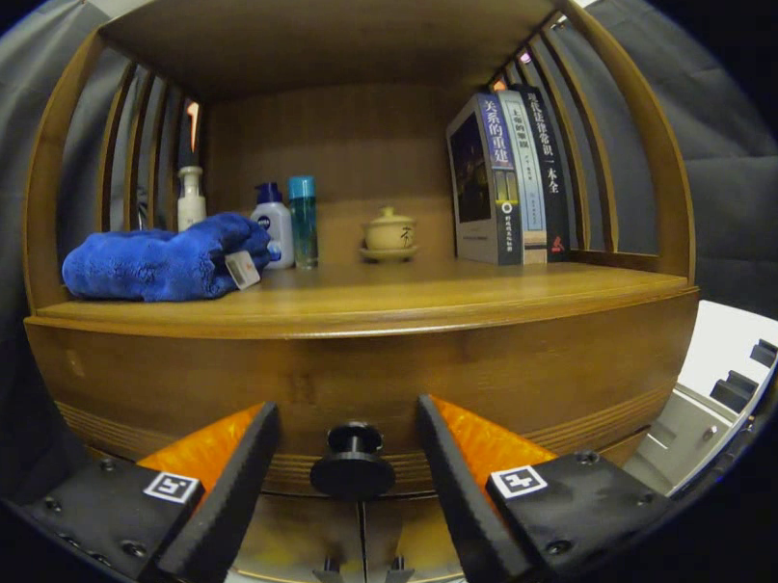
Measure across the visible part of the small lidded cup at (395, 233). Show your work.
True size ≈ 7.0 cm
Edge pixels: (363, 236), (414, 232)
Size in pixels = √((414 - 363)² + (236 - 232)²) = 51 px
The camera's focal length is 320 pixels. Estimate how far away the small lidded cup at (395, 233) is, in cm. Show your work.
Distance = focal length × true size / size in pixels = 320 × 7.0 / 51 = 43.9 cm
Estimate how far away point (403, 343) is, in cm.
15.5
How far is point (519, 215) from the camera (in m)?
0.312
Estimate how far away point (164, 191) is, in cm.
38.4
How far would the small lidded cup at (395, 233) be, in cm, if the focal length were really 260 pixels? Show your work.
Distance = focal length × true size / size in pixels = 260 × 7.0 / 51 = 35.7 cm
